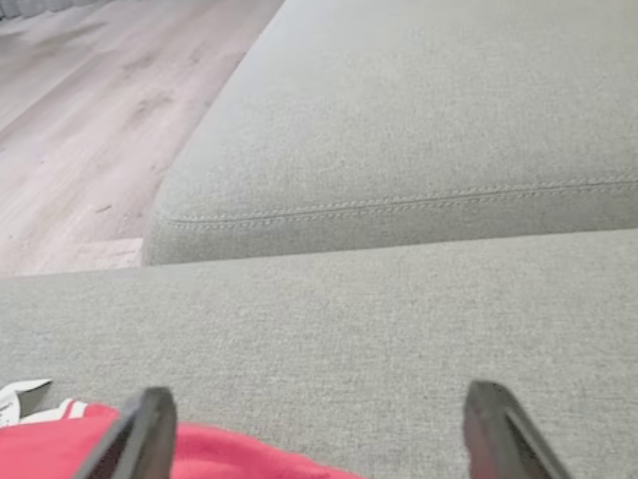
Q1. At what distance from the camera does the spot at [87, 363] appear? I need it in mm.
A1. 350

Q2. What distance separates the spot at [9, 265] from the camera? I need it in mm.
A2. 1333

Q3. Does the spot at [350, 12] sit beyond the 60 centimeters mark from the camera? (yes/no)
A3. Yes.

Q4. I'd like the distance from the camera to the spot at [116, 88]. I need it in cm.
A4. 227.8

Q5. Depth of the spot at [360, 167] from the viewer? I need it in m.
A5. 0.589

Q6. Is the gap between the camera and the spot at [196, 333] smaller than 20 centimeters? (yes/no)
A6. No.

